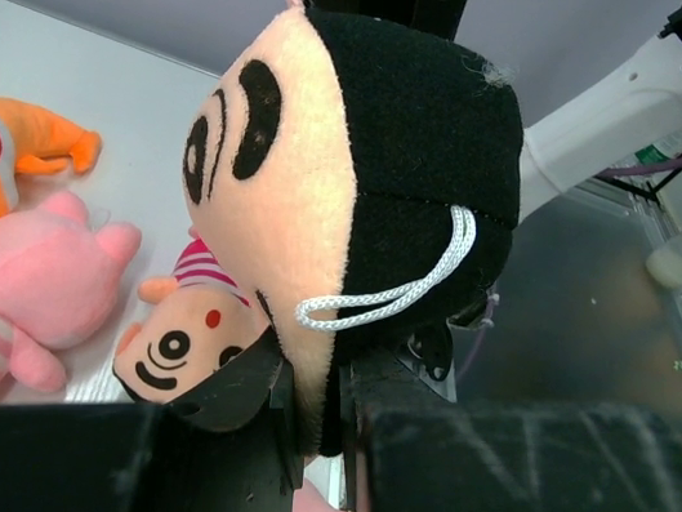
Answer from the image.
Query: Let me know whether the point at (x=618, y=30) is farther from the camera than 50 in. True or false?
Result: False
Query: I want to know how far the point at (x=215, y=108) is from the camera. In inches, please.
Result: 4.6 in
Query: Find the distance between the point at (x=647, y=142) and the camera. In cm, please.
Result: 37.3 cm
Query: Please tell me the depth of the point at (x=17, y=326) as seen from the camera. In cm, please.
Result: 34.2 cm
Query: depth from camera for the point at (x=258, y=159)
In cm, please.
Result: 10.0 cm
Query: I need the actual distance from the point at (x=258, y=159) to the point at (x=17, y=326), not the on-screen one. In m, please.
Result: 0.323 m
